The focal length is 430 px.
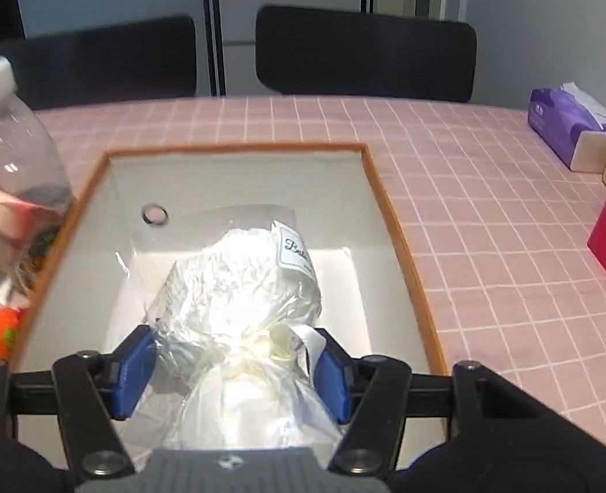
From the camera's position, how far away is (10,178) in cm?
21.0

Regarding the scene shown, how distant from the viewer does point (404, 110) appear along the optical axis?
642 mm

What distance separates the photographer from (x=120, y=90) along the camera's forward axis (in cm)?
66.4

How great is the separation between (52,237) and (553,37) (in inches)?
33.43

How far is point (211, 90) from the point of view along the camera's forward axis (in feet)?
6.387

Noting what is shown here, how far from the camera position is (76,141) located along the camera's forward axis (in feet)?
1.813

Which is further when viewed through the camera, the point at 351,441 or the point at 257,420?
the point at 257,420

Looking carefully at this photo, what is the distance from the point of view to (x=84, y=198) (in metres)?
0.269

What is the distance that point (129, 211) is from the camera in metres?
0.347

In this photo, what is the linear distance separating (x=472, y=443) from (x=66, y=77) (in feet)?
2.619

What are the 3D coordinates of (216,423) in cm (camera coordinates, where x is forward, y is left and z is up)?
(10.9, 2.2, -4.8)

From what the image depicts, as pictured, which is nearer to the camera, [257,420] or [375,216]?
[257,420]

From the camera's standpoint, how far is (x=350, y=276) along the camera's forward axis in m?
0.375

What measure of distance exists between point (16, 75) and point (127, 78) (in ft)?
0.753

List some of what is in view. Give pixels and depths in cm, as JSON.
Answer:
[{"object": "orange ball", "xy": [3, 329], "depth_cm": 26.6}, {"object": "white tray", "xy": [407, 260], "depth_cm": 24.3}]

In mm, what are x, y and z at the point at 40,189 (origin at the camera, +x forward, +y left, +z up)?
(224, 154, 34)

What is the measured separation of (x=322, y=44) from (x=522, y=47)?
17.53 inches

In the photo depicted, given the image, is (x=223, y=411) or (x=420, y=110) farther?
(x=420, y=110)
